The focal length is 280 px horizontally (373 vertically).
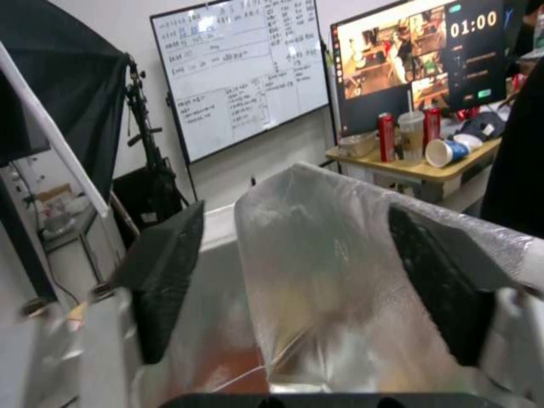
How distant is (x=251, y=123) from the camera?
240.4 cm

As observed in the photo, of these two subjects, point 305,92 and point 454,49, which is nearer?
point 454,49

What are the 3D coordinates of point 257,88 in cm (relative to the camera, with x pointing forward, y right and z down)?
(236.8, -13.7, -76.3)

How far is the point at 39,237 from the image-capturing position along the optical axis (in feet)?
4.529

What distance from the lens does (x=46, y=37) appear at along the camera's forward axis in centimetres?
88.6

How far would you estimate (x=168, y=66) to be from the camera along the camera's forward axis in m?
2.073

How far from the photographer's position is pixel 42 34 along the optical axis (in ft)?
2.881

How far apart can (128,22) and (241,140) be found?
3.561ft

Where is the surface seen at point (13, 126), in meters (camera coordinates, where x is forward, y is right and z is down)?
(0.942, -0.901, -0.210)

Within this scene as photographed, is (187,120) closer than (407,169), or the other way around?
(407,169)

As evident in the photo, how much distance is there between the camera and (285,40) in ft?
7.865

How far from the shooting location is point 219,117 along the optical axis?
227.9 cm

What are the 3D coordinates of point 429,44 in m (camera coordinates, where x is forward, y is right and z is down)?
(1.048, 0.604, -0.469)

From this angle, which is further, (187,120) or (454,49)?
(187,120)

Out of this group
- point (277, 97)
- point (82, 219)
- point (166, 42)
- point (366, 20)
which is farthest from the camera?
point (277, 97)

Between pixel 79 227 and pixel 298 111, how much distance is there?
1.869 m

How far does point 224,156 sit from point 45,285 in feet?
5.309

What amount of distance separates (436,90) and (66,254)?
184.5cm

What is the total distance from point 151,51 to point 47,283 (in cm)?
157.2

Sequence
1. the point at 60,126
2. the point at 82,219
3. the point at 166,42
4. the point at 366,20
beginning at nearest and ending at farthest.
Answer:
the point at 60,126, the point at 366,20, the point at 82,219, the point at 166,42

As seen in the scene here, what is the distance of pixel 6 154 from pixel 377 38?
134.0 centimetres

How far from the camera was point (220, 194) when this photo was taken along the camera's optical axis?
258.4 cm

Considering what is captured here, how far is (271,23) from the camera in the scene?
7.602 feet
